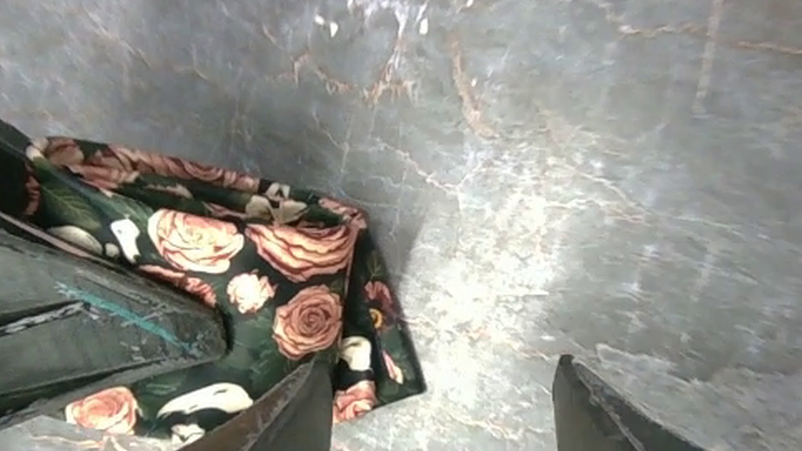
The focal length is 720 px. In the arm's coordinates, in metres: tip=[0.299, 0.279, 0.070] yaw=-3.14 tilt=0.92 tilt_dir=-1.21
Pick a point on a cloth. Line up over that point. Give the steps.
Cloth: at (258, 245)
Spot straight below the gripper: (529, 347)
Error right in the image ≈ -0.057 m
Error up in the image ≈ 0.028 m
Image right, in the arm's axes = (cos(yaw), sin(yaw)) = (cos(-3.14), sin(-3.14)) = (-1.000, -0.002)
Image up, in the arm's axes = (-sin(yaw), cos(yaw)) = (0.002, -1.000)
Move = error right × image right + error up × image up = -0.057 × (-1.000, -0.002) + 0.028 × (0.002, -1.000) = (0.057, -0.028) m
Goal = tip + move = (0.299, 0.279) + (0.057, -0.028) = (0.356, 0.251) m
Distance to move = √(0.057² + (-0.028)²) = 0.064 m
Lined up before the move (within 0.02 m)? 0.064 ≥ 0.02, so no
